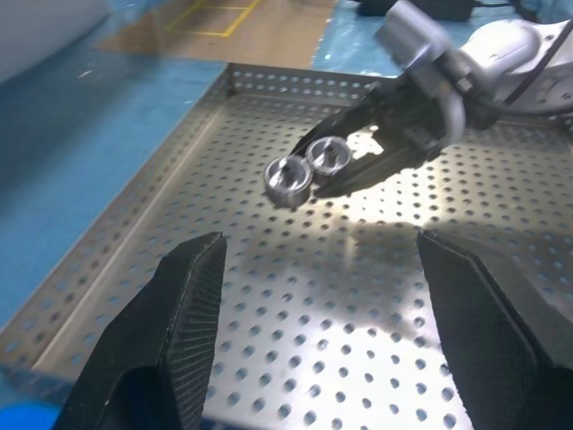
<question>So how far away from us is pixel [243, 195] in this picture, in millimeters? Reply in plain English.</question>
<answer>Measured from the camera, pixel [243, 195] is 346 millimeters away.</answer>
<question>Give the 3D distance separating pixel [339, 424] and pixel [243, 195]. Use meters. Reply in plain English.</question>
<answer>In the real scene, pixel [339, 424] and pixel [243, 195] are separated by 0.202 meters, point to point.</answer>
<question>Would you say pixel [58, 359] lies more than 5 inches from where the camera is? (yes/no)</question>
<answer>Yes.</answer>
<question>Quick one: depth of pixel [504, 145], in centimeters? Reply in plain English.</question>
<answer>The range from the camera to pixel [504, 145] is 39.8 centimeters.</answer>
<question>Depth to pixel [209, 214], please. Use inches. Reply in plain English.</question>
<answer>The distance between the lens and pixel [209, 214] is 13.0 inches.</answer>
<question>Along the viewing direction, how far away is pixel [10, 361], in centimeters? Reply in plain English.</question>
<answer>In camera coordinates, pixel [10, 361] has a depth of 21.4 centimeters.</answer>
